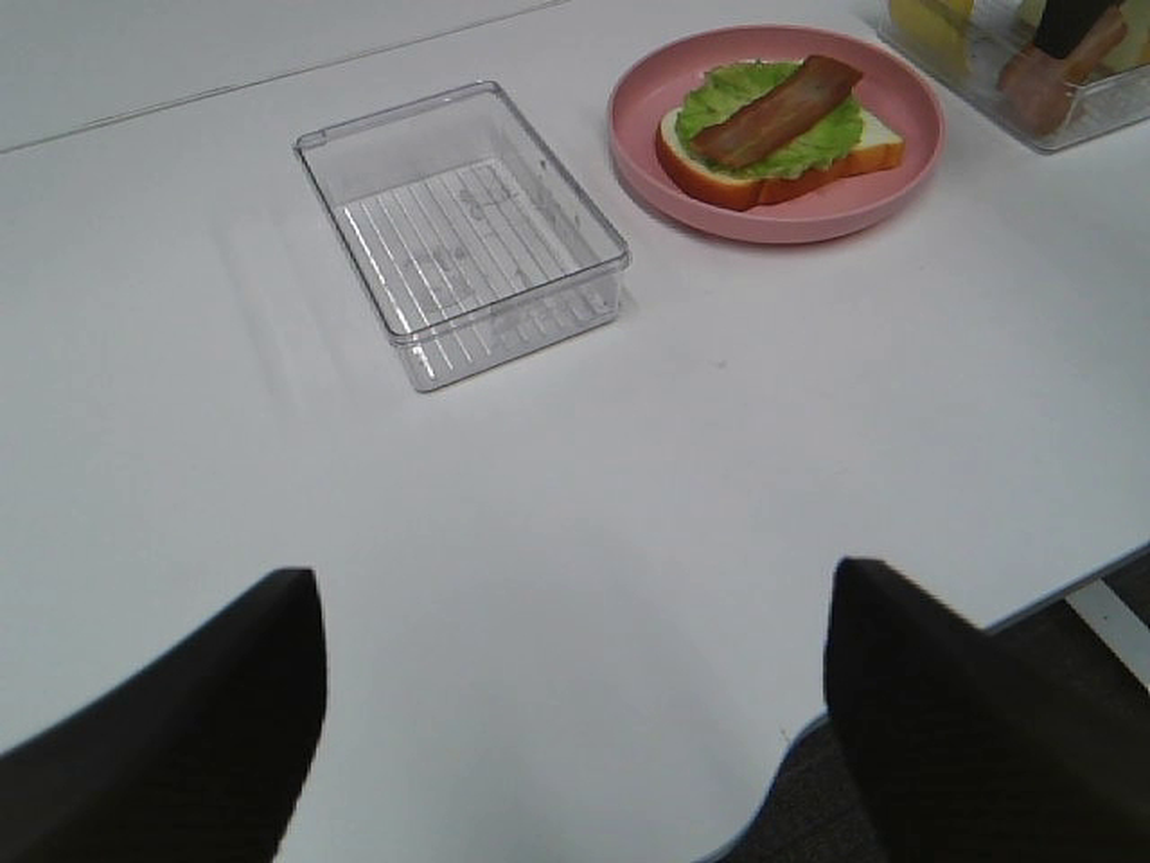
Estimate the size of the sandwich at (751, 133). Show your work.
Actual size ~ 13.2 cm
Endpoints: (660, 162), (858, 101)
Size in pixels = sqrt((858 - 660)**2 + (162 - 101)**2) = 207 px
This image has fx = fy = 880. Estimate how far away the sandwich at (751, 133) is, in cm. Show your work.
Distance = focal length * actual size / size in pixels = 880 * 13.2 / 207 = 56.1 cm
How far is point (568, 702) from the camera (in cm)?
35.8
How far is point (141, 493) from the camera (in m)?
0.432
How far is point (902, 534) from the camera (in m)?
0.402
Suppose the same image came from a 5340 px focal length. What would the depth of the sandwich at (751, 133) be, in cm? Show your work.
Distance = focal length * actual size / size in pixels = 5340 * 13.2 / 207 = 340.5 cm
